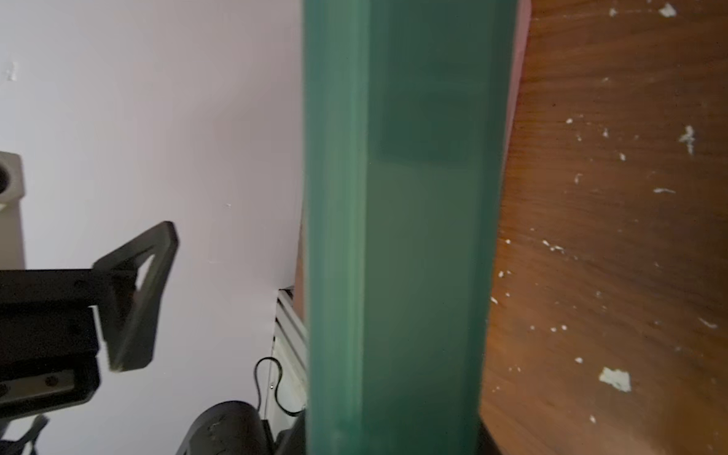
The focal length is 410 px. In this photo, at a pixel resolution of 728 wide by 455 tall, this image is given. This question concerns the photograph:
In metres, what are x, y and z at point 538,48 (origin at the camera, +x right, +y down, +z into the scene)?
(0.093, -0.089, 0.212)

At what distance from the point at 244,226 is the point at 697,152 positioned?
55.9 cm

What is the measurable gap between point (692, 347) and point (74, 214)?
0.616 meters

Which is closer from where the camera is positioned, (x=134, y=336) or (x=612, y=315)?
(x=612, y=315)

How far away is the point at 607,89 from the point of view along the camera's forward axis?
0.583 ft

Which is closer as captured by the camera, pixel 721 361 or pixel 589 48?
pixel 721 361

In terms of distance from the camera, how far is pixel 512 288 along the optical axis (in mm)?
225

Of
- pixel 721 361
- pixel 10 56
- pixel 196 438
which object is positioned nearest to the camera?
pixel 721 361

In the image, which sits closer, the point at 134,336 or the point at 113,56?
the point at 134,336

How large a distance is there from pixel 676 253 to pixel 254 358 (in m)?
0.636

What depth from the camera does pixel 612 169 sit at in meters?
0.176

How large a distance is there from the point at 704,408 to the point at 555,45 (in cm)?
15.7

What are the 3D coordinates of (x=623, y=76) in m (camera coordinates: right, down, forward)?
(0.111, -0.061, 0.171)

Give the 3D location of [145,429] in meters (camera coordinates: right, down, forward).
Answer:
(-0.328, 0.281, 0.645)

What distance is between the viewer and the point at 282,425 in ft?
1.948

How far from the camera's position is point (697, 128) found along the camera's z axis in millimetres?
147

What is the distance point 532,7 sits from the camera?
0.216 m

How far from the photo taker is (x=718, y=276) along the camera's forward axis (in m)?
0.142

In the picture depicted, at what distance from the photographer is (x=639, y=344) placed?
166 mm

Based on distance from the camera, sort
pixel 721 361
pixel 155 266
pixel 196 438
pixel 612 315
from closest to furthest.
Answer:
1. pixel 721 361
2. pixel 612 315
3. pixel 155 266
4. pixel 196 438

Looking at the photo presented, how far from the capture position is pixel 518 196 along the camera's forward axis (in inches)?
8.78
